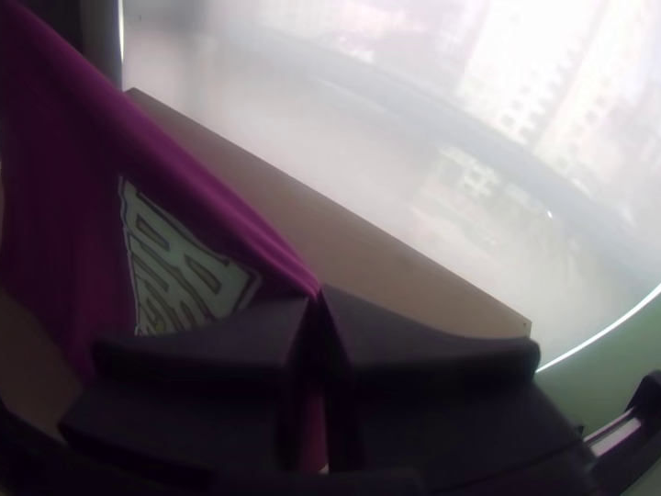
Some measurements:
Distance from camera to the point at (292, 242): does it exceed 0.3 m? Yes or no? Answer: Yes
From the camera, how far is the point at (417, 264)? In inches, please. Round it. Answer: 23 in from the camera.
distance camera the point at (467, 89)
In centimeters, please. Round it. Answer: Roughly 47 cm from the viewpoint.
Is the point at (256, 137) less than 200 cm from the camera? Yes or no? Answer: Yes
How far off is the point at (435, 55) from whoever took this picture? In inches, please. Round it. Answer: The point at (435, 55) sits about 18 in away.
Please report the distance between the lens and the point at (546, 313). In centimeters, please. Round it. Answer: It's 68 cm away.
